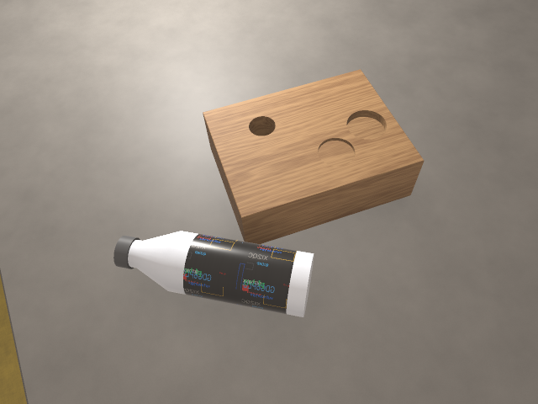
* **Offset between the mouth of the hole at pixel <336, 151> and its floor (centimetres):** 0.4
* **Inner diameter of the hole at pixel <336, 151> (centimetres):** 3.6
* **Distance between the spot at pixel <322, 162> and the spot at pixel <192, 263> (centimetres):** 15.7
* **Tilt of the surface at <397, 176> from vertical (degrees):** 0
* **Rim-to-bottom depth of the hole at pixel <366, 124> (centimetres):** 1.0
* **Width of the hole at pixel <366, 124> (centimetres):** 4.0
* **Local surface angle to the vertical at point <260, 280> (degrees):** 59
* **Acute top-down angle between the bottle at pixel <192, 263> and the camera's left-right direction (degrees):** 12
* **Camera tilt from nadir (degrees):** 34
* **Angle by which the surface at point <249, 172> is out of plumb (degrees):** 90
